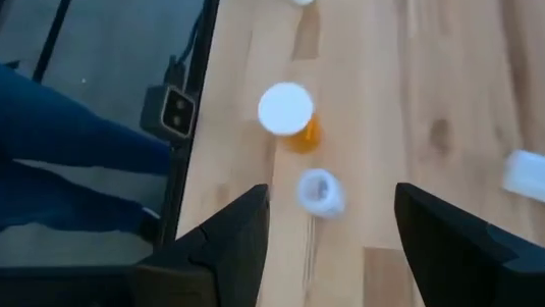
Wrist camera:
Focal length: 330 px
Question: How far apart sideways are the gripper tips and the white bottle near (540, 176), and in what direction?
[a] 163 millimeters to the right [b] 163 millimeters to the left
Answer: a

Question: Relative to the gripper, is the white cap near (284, 103) on the left?
[a] Yes [b] No
Answer: a

Question: Along the gripper's forward direction, how far do the fingertips have left to the white cap near (284, 103)?
[a] 112 millimeters [b] 166 millimeters [c] 246 millimeters [d] 364 millimeters
Answer: b

